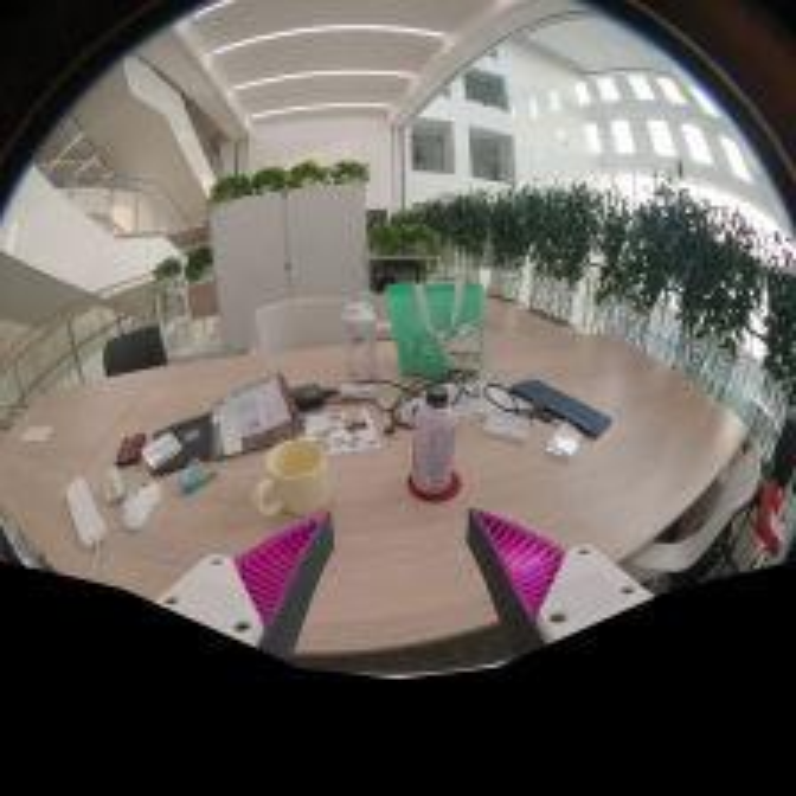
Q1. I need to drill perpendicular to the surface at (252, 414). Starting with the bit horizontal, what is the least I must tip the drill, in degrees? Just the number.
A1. 76

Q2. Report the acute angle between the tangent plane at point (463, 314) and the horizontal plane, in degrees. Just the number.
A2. 85

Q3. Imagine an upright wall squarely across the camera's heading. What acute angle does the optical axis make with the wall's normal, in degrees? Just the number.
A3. 29

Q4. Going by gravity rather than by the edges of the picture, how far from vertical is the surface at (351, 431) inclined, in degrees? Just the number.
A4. 89

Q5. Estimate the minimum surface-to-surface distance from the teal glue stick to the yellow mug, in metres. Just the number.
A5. 0.125

